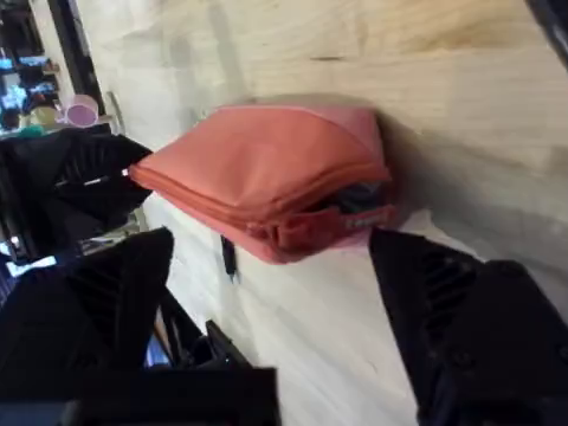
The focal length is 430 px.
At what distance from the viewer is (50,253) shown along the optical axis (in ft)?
1.15

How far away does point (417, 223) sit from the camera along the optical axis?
0.23 metres

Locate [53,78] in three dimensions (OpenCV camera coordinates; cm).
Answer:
(-146.4, -85.6, 268.8)

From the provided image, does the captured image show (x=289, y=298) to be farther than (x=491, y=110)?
Yes

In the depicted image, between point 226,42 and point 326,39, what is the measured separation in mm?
132

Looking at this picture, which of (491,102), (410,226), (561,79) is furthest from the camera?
(410,226)

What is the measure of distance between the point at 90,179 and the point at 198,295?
15.88 inches

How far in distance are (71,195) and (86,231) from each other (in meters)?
0.03

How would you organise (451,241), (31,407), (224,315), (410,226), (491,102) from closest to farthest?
(31,407) → (491,102) → (451,241) → (410,226) → (224,315)

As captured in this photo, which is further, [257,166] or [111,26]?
[111,26]

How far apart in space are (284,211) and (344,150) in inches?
1.77

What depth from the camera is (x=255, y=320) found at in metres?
0.51

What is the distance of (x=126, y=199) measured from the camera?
34.9 cm

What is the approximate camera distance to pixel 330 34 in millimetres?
243

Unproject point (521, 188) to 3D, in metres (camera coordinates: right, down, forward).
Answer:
(0.095, -0.010, 0.177)

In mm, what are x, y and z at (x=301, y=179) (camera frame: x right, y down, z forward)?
(8, -17, 218)

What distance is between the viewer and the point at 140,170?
313 millimetres

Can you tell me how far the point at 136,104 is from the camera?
2.205ft

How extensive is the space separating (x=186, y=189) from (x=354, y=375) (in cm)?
19.9

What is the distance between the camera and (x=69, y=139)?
331mm

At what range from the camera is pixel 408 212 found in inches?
9.25

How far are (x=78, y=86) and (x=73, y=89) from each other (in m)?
0.04

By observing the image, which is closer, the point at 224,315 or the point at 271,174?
the point at 271,174
